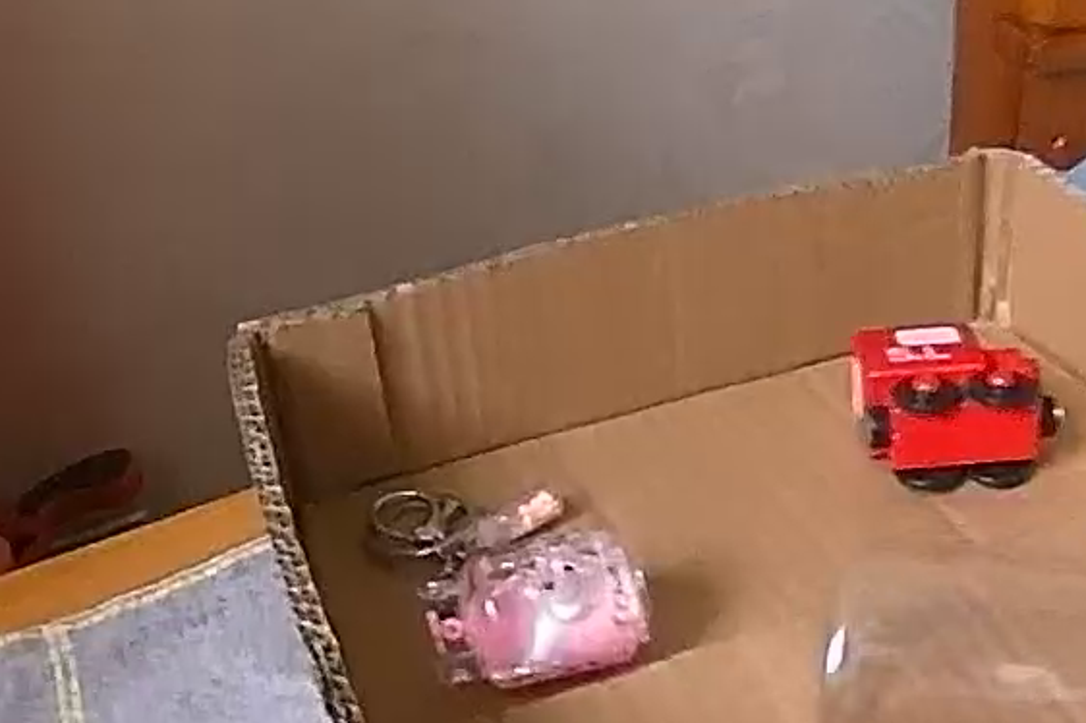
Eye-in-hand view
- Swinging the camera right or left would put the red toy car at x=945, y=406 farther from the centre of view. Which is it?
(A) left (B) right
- (A) left
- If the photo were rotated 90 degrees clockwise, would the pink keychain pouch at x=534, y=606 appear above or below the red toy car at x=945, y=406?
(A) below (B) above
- (B) above
